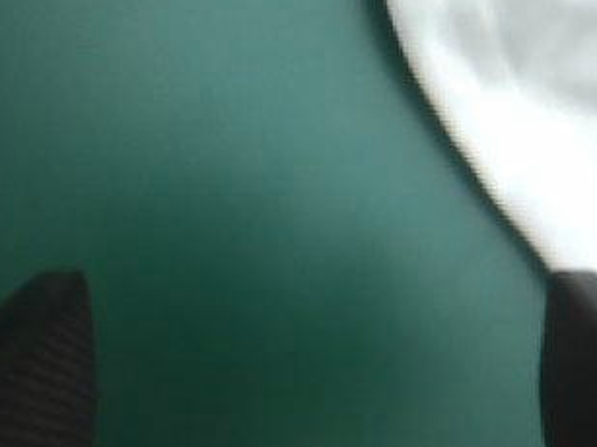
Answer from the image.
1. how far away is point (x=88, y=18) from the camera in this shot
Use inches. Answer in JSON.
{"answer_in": 8.0}
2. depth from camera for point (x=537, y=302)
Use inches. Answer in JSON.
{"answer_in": 8.2}
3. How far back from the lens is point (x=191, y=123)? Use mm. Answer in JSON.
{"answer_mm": 203}
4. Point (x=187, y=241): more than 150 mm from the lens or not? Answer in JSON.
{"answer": true}
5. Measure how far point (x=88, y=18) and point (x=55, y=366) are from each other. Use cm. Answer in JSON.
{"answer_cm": 11.4}
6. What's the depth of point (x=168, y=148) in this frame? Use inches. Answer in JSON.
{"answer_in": 8.0}
